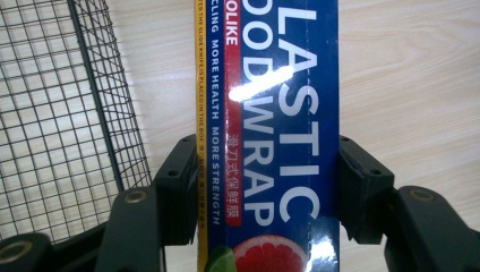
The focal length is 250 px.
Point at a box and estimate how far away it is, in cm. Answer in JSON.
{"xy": [267, 41], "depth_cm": 7.1}
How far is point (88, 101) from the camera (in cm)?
20.7
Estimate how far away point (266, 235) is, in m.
0.07
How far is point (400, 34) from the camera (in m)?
0.24
